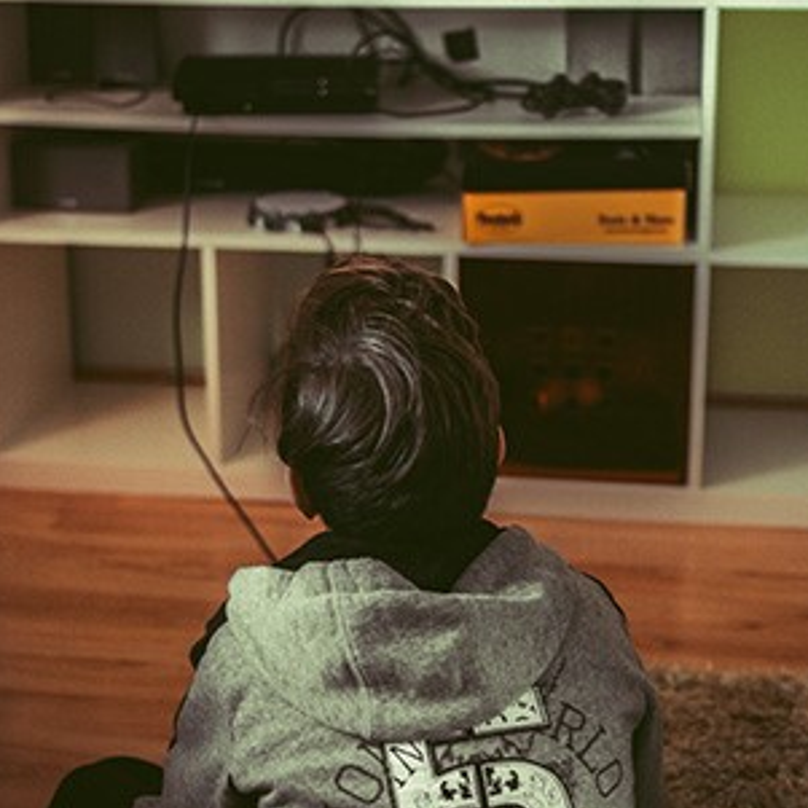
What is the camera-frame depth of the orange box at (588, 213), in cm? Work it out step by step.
Edges: (461, 217), (689, 217)
True size across the line of sight ≈ 33.8 cm
Apparent size = 689 - 461 = 228 px
Focal length ≈ 1790 px
Distance from the camera = focal length × true size / apparent size = 1790 × 33.8 / 228 = 265.4 cm
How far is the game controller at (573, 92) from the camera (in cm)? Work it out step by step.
Edges: (519, 99), (629, 96)
True size across the line of sight ≈ 17.1 cm
Apparent size = √((629 - 519)² + (99 - 96)²) = 110 px
Distance from the camera = focal length × true size / apparent size = 1790 × 17.1 / 110 = 278.3 cm
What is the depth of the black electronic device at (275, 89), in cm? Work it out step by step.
Edges: (171, 85), (380, 85)
True size across the line of sight ≈ 32.5 cm
Apparent size = 380 - 171 = 209 px
Distance from the camera = focal length × true size / apparent size = 1790 × 32.5 / 209 = 278.3 cm
